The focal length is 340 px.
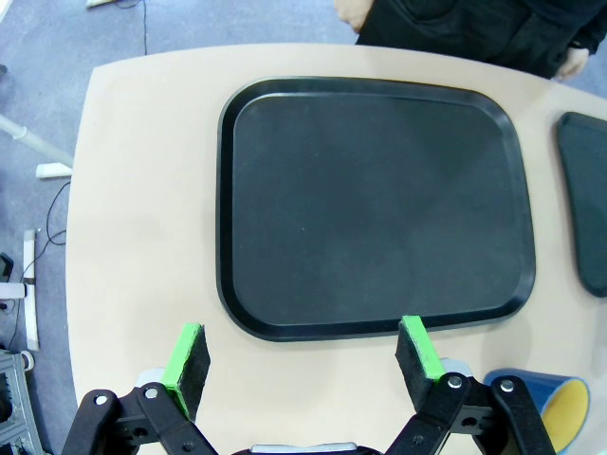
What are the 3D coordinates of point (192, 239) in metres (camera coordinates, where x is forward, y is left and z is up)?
(0.327, 0.109, -0.005)

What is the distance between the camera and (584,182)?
36.5 centimetres

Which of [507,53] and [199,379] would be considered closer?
[199,379]

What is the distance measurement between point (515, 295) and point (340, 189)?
0.233 metres

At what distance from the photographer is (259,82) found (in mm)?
337

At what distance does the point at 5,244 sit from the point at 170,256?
4.887ft

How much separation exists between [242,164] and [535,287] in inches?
14.35

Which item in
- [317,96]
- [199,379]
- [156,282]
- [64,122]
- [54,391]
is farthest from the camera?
[64,122]

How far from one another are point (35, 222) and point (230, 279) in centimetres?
139.2

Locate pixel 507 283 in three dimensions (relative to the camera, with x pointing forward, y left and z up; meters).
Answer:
(0.337, -0.231, -0.056)

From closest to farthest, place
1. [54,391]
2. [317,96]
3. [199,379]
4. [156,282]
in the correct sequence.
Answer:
[199,379]
[156,282]
[317,96]
[54,391]

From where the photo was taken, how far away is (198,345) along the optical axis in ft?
0.398

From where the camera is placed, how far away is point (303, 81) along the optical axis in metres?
0.343

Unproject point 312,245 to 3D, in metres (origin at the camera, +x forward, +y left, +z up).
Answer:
(0.329, -0.009, -0.012)

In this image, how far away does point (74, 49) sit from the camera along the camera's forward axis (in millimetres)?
1299

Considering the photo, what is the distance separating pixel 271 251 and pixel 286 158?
9.4cm

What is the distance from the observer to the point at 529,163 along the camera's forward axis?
36.4 cm

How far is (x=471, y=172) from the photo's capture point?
352 mm

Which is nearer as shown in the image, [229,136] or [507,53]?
[229,136]

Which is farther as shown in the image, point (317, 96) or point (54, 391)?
point (54, 391)

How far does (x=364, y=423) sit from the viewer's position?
312 millimetres

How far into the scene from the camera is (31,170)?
120.2cm

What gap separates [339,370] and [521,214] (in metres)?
0.271
